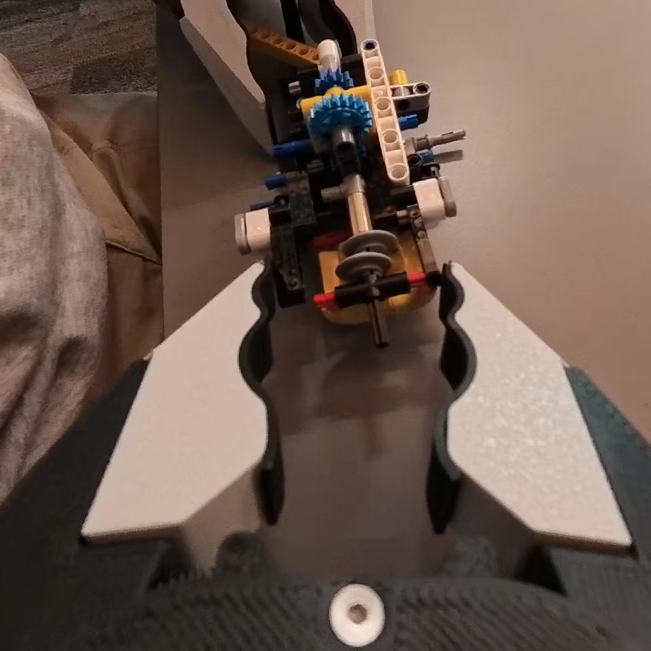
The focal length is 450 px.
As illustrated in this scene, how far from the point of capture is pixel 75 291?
189mm

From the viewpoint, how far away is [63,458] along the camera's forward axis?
0.250ft

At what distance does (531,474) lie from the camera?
0.068m

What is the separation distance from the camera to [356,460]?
157 mm

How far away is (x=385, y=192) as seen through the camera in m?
0.155

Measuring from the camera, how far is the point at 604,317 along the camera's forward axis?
0.520 ft

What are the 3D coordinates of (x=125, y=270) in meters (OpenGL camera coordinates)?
(-0.099, 0.029, -0.234)

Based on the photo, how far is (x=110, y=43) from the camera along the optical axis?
145.9 cm

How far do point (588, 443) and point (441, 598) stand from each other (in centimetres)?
3.8

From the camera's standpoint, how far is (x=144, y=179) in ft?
0.918

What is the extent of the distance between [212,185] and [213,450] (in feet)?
0.562

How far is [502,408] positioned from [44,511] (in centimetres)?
7.3

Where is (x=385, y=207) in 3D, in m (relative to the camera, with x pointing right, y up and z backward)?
(0.022, 0.041, -0.153)

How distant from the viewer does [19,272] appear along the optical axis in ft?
0.519

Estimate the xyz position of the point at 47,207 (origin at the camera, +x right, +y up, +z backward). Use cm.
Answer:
(-10.3, 4.5, -17.6)
